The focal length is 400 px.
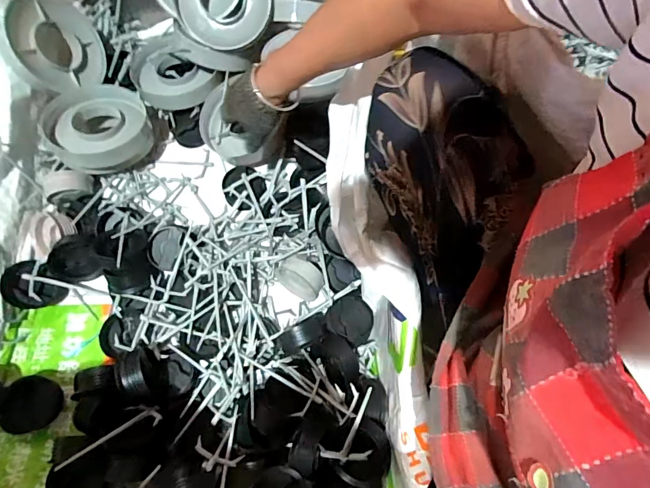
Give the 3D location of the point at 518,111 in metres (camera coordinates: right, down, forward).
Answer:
(0.189, -0.129, 0.390)

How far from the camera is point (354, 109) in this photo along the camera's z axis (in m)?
0.53

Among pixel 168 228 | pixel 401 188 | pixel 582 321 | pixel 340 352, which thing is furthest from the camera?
pixel 168 228

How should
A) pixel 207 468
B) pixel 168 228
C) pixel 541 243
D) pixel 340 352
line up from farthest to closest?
pixel 168 228, pixel 340 352, pixel 207 468, pixel 541 243

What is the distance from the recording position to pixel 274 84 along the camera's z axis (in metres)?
0.45

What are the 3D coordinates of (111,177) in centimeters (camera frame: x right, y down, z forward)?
(-37.5, -11.7, 69.8)

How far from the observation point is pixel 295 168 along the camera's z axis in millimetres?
703

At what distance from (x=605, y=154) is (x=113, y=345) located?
2.061 ft

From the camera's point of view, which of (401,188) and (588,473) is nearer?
(588,473)

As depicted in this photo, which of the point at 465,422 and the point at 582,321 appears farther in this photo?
the point at 465,422

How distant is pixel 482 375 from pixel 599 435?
174mm

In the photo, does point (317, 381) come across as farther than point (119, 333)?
No

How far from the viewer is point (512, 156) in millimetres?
354

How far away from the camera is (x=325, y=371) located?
0.56 m

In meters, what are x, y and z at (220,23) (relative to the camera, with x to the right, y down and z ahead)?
(-0.175, -0.370, 0.667)

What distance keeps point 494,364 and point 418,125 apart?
0.703 feet

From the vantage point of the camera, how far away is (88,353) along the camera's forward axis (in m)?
0.61

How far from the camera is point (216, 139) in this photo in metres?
0.70

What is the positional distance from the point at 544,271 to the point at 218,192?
1.936 ft

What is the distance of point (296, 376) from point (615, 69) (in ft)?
1.56

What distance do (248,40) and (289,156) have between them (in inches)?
8.01

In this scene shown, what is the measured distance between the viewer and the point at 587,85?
1.040ft

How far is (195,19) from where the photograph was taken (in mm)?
671
